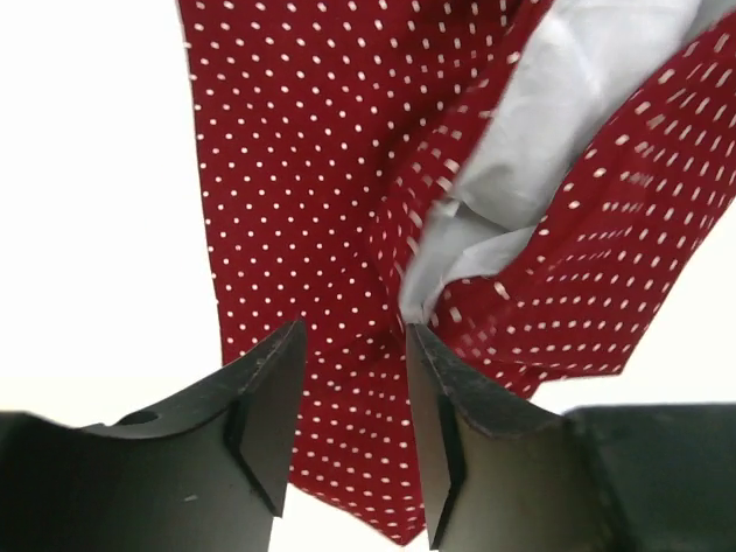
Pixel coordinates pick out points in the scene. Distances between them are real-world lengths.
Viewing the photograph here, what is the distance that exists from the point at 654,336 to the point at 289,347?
10.52 inches

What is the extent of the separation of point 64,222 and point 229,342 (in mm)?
133

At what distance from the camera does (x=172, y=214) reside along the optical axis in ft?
0.955

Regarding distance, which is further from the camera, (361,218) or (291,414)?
(361,218)

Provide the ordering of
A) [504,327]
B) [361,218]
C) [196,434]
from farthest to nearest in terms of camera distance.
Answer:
[361,218] > [504,327] > [196,434]

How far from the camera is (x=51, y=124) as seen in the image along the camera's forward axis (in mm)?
287

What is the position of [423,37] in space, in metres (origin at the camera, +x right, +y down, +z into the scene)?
(0.030, -0.126, 0.242)

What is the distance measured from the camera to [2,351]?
312mm

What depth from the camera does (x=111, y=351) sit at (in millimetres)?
307

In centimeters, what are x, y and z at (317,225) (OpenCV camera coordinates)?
(-3.0, -3.0, 27.5)

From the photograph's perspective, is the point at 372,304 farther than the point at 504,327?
Yes

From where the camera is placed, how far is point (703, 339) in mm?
290

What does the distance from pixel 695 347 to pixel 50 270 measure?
0.427 meters

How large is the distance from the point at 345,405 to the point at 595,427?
26.4 cm

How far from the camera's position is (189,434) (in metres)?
0.063

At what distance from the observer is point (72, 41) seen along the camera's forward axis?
0.914 ft

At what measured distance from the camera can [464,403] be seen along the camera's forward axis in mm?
80

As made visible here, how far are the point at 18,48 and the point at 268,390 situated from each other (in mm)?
311

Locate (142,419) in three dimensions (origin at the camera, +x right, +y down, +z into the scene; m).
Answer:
(-0.037, 0.024, 0.074)

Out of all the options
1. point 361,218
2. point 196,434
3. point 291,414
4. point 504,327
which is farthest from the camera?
point 361,218

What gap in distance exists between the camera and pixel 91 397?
0.314 meters
